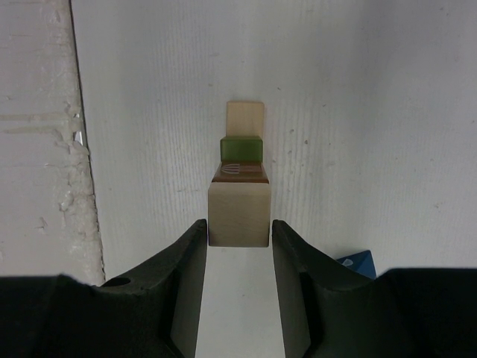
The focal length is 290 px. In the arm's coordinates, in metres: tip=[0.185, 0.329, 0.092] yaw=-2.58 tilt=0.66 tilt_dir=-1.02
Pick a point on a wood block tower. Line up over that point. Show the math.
Wood block tower: pixel (242, 148)
Spot straight below the gripper: (241, 219)
Offset right in the image ~ 0.001 m
Offset up in the image ~ 0.029 m
Image right, in the arm's axes = (cos(yaw), sin(yaw)) = (cos(-2.58), sin(-2.58)) = (-0.846, -0.533)
Image up, in the arm's axes = (-sin(yaw), cos(yaw)) = (0.533, -0.846)
Move = offset right * image right + offset up * image up = 0.001 * (-0.846, -0.533) + 0.029 * (0.533, -0.846) = (0.015, -0.025) m
Goal = tip + move = (0.185, 0.329) + (0.015, -0.025) = (0.200, 0.304) m
Length of the move = sqrt(0.015**2 + (-0.025)**2) = 0.029 m
Lined up before the move (within 0.02 m)? 0.029 >= 0.02, so no
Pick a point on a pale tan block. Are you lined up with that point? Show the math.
Pale tan block: pixel (238, 215)
Spot straight below the gripper: (241, 219)
Offset right in the image ~ -0.001 m
Offset up in the image ~ 0.006 m
Image right, in the arm's axes = (cos(yaw), sin(yaw)) = (cos(-2.58), sin(-2.58)) = (-0.846, -0.533)
Image up, in the arm's axes = (-sin(yaw), cos(yaw)) = (0.533, -0.846)
Move = offset right * image right + offset up * image up = -0.001 * (-0.846, -0.533) + 0.006 * (0.533, -0.846) = (0.004, -0.005) m
Goal = tip + move = (0.185, 0.329) + (0.004, -0.005) = (0.189, 0.324) m
Length of the move = sqrt(0.004**2 + (-0.005)**2) = 0.006 m
Lined up (within 0.02 m)? 0.006 < 0.02, so yes
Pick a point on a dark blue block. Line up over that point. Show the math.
Dark blue block: pixel (357, 262)
Spot straight below the gripper: (241, 219)
Offset right in the image ~ 0.103 m
Offset up in the image ~ -0.075 m
Image right, in the arm's axes = (cos(yaw), sin(yaw)) = (cos(-2.58), sin(-2.58)) = (-0.846, -0.533)
Image up, in the arm's axes = (-sin(yaw), cos(yaw)) = (0.533, -0.846)
Move = offset right * image right + offset up * image up = 0.103 * (-0.846, -0.533) + (-0.075) * (0.533, -0.846) = (-0.127, 0.009) m
Goal = tip + move = (0.185, 0.329) + (-0.127, 0.009) = (0.058, 0.338) m
Length of the move = sqrt((-0.127)**2 + 0.009**2) = 0.127 m
Lined up before the move (within 0.02 m)? 0.127 >= 0.02, so no
